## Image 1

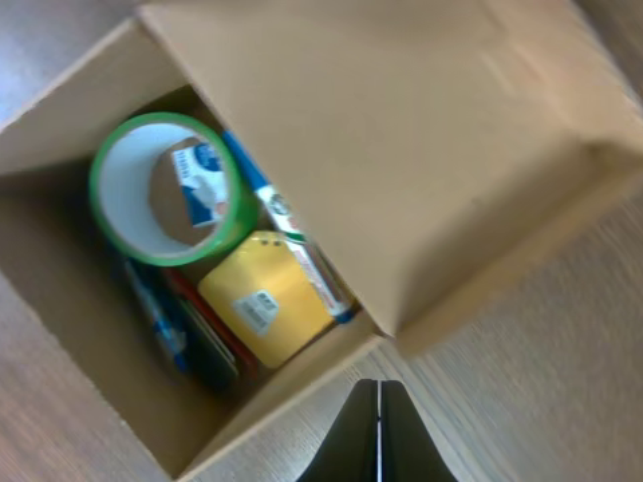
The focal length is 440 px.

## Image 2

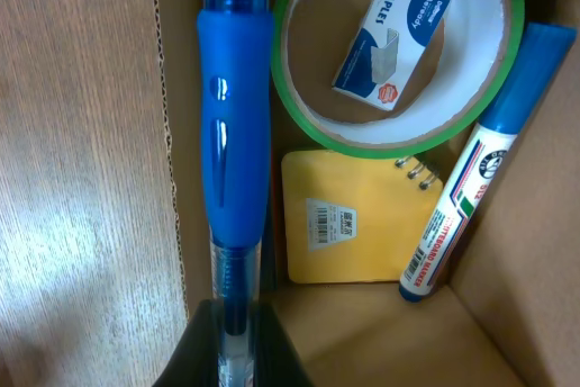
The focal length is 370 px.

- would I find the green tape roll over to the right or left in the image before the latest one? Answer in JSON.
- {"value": "left"}
